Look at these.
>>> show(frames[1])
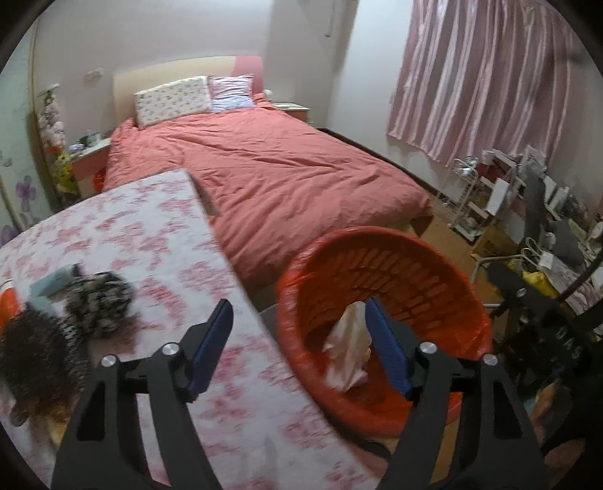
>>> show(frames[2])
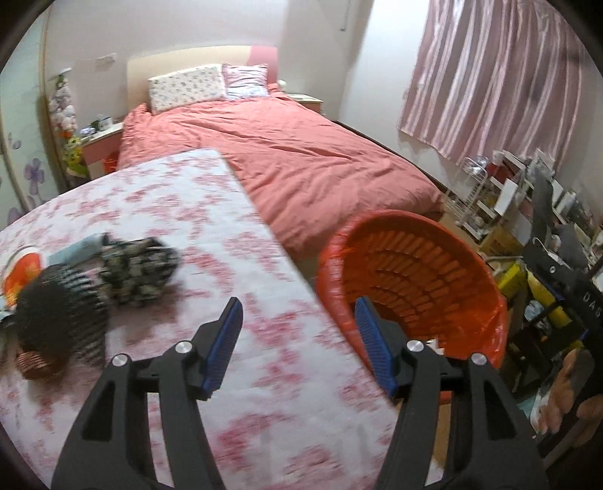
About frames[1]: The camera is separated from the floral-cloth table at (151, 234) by 252 millimeters.
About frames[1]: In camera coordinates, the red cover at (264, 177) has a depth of 904 millimeters.
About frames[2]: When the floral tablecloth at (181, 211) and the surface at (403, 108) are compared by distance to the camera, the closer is the floral tablecloth at (181, 211).
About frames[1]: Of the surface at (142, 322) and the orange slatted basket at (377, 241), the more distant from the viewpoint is the orange slatted basket at (377, 241).
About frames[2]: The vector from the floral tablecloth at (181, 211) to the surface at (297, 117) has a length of 1468 millimeters.
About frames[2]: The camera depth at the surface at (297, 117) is 1444 millimeters.
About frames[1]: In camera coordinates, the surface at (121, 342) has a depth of 151 millimeters.
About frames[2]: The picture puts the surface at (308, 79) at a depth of 2221 millimeters.
